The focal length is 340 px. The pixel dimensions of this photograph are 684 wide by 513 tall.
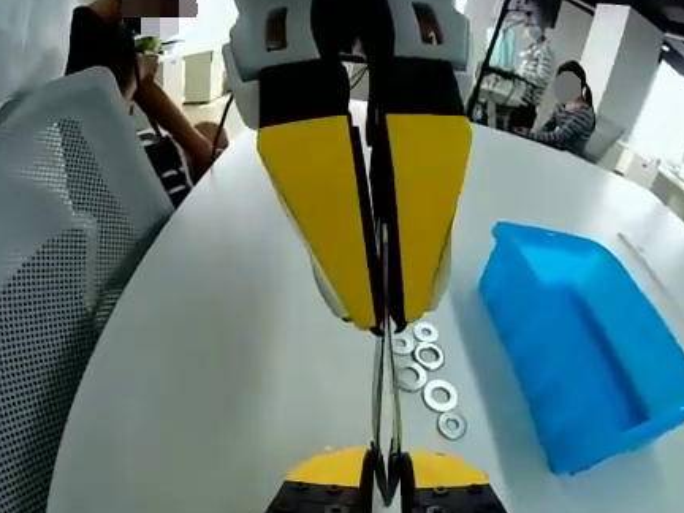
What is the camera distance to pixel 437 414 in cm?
15.2

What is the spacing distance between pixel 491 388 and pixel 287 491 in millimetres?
140

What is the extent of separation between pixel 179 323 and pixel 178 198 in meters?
0.68

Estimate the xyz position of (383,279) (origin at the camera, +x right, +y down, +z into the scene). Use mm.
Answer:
(9, 5, 71)

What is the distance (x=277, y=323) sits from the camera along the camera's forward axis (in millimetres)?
192

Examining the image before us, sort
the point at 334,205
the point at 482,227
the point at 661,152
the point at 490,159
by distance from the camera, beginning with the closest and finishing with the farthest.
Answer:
the point at 334,205 < the point at 482,227 < the point at 490,159 < the point at 661,152

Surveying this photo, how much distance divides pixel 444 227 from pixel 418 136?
0.02 m

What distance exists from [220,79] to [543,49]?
144.34 inches

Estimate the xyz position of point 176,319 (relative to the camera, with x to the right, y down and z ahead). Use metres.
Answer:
(-0.102, 0.035, 0.185)

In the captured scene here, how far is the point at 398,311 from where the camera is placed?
0.07 meters

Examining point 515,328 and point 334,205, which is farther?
point 515,328

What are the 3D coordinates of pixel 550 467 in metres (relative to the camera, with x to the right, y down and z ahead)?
(0.107, 0.109, 0.124)

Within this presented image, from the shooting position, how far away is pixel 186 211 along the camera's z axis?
281 millimetres

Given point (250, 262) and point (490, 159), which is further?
point (490, 159)

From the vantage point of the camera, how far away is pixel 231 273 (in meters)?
0.22

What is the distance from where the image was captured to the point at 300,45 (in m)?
0.08

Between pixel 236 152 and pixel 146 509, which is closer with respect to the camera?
pixel 146 509

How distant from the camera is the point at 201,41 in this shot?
334.1 centimetres

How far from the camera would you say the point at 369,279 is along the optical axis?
6.7 cm

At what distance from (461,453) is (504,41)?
2.05m

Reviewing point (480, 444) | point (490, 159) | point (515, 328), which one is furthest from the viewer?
point (490, 159)

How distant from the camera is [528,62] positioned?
177.4cm

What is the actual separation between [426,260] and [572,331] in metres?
0.21
